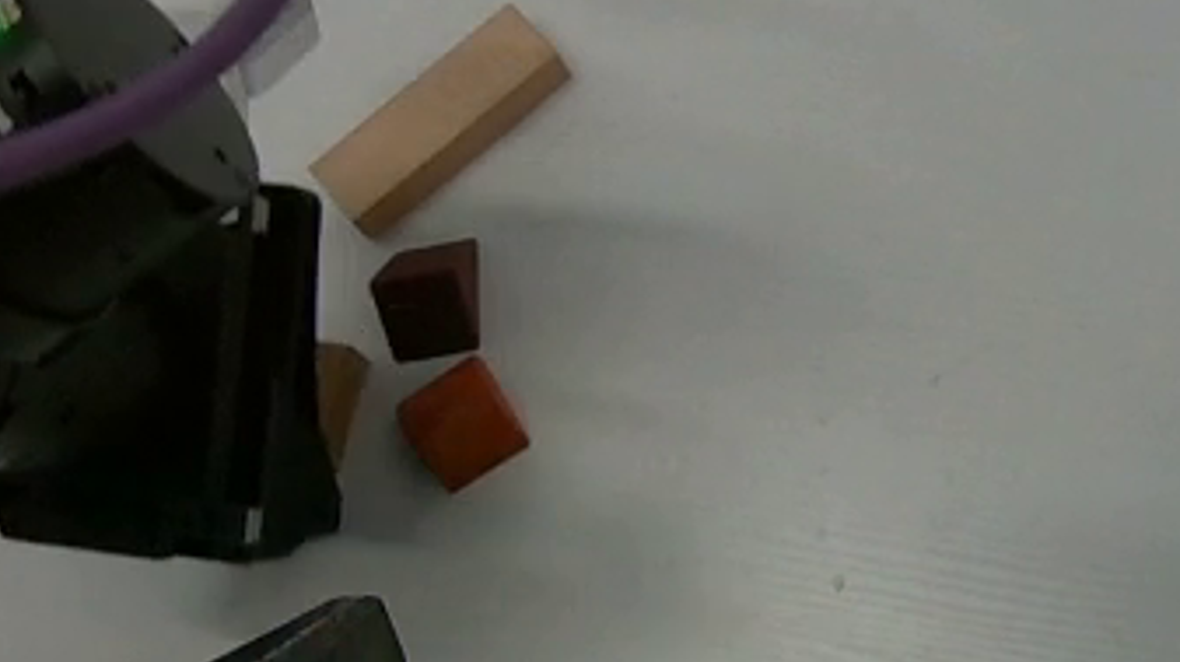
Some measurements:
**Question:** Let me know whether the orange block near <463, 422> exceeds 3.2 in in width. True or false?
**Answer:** false

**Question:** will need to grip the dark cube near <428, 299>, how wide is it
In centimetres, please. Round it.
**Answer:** 3

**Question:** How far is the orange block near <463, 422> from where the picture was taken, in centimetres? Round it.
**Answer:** 42

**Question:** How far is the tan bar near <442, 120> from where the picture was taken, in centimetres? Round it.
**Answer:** 46

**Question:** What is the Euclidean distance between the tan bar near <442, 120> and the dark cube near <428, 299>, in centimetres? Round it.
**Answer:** 6

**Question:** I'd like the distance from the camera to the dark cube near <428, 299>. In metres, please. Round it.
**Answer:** 0.44

